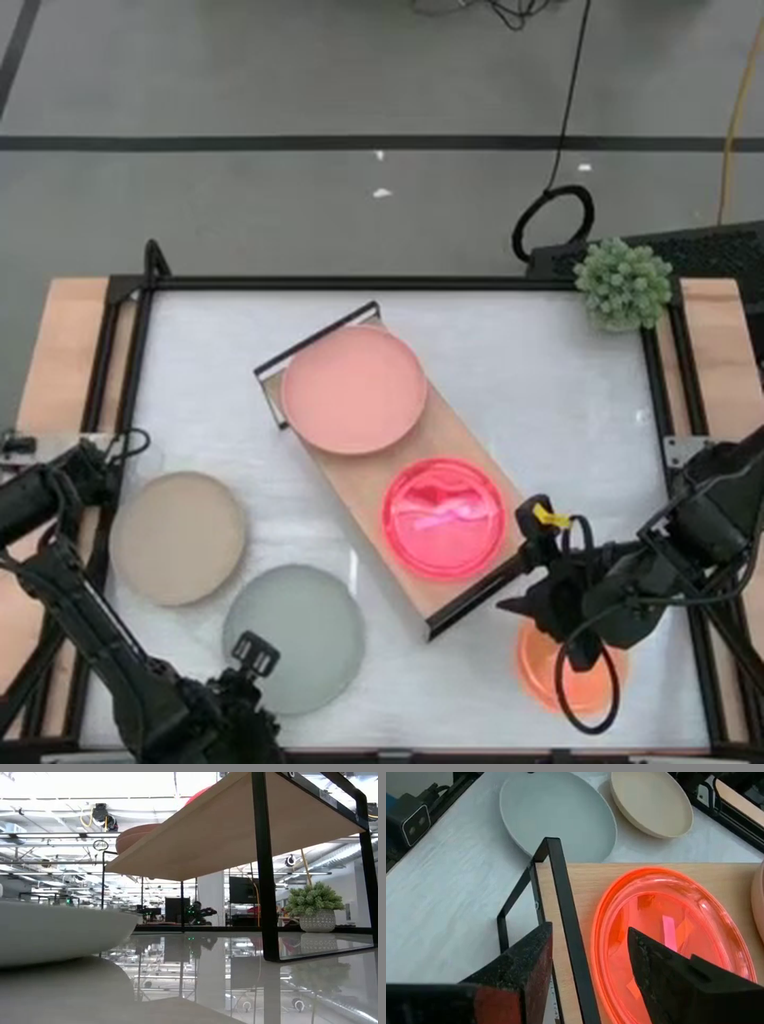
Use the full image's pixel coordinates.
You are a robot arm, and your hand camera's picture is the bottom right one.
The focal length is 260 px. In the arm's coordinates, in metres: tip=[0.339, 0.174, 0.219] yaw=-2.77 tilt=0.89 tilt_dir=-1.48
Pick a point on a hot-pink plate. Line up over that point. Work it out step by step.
Hot-pink plate: at (668, 937)
Going straight down, the gripper lands at: (509, 987)
Offset right in the image ~ 0.107 m
Offset up in the image ~ 0.028 m
Image right, in the arm's axes = (cos(yaw), sin(yaw)) = (cos(-2.77), sin(-2.77)) = (-0.932, -0.363)
Image up, in the arm's axes = (-sin(yaw), cos(yaw)) = (0.363, -0.932)
Move = offset right * image right + offset up * image up = 0.107 * (-0.932, -0.363) + 0.028 * (0.363, -0.932) = (-0.090, -0.065) m
Goal = tip + move = (0.339, 0.174) + (-0.090, -0.065) = (0.249, 0.109) m
Length of the move = sqrt((-0.090)**2 + (-0.065)**2) = 0.111 m
Already lined up (within 0.02 m)? 0.111 >= 0.02, so no
